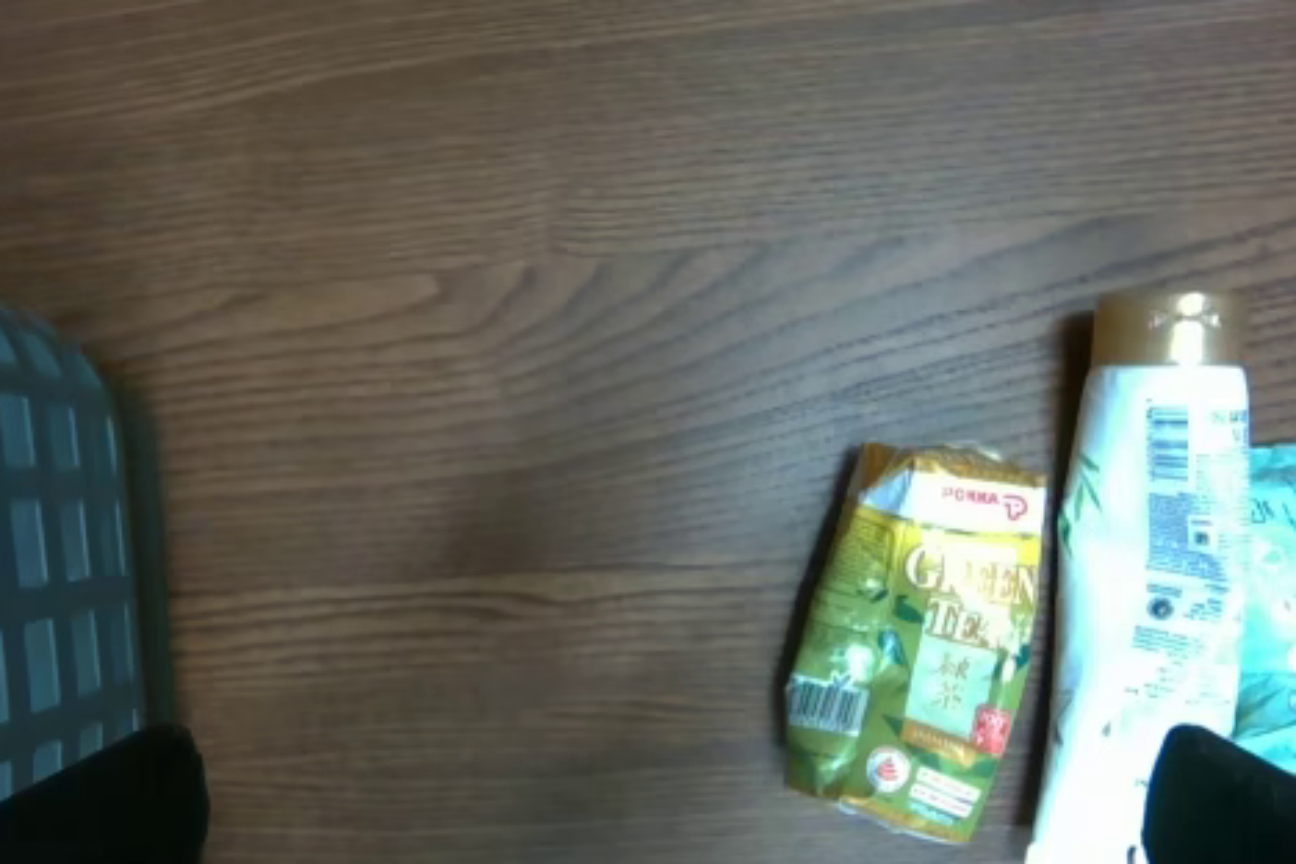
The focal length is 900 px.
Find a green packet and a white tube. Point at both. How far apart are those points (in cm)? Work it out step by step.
Green packet: at (906, 688), depth ≈ 31.0 cm
White tube: at (1150, 524), depth ≈ 30.9 cm
Gap in the image plane ≈ 10.1 cm
Depth gap = 31.0 − 30.9 = 0.1 cm
Distance = √(gap in the image plane² + depth gap²) = √(10.1² + 0.1²) = 10.1 cm
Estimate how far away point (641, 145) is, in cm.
36.3
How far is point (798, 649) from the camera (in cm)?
32.8
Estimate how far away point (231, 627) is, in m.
0.362
